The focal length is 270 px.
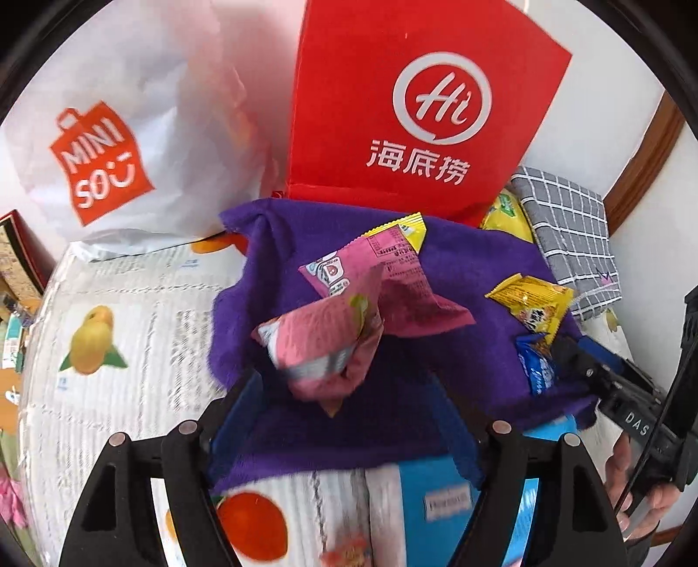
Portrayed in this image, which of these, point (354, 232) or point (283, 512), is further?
point (354, 232)

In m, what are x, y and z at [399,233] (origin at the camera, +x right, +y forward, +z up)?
(0.037, 0.177, 0.048)

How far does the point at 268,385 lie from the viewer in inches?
6.24

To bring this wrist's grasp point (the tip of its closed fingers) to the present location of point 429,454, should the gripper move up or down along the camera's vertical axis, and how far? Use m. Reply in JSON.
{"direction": "down", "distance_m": 0.046}

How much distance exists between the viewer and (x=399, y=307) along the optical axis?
16.5 cm

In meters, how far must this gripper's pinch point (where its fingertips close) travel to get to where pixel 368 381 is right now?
0.059

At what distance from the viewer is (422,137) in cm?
18.3

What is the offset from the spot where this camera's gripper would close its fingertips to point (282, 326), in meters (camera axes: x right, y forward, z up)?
(-0.034, 0.014, 0.022)

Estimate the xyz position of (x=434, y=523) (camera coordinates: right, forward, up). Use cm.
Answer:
(4.3, 9.0, -10.5)

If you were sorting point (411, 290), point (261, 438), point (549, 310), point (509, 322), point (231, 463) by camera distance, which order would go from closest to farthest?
1. point (231, 463)
2. point (261, 438)
3. point (411, 290)
4. point (549, 310)
5. point (509, 322)

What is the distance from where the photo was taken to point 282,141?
0.257 m

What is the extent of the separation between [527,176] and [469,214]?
0.492 feet

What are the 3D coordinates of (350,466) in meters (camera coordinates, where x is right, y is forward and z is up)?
(0.003, 0.123, -0.086)

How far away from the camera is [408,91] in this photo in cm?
14.8

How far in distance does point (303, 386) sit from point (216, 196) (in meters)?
0.167

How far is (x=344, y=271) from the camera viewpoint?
17.7 cm

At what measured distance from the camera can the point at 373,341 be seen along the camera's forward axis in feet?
0.444

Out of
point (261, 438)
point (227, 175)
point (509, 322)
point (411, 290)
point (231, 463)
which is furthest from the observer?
point (509, 322)

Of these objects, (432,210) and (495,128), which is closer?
(495,128)

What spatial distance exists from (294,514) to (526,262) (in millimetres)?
344

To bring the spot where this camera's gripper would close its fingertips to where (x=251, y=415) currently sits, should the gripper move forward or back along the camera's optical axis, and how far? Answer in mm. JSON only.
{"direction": "back", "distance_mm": 38}

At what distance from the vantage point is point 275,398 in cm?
15.7

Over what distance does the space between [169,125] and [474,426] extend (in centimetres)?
21.9

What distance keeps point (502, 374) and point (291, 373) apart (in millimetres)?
188

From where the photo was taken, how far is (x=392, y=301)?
0.164 m

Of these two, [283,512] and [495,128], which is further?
[495,128]

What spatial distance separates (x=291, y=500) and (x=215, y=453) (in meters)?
0.105
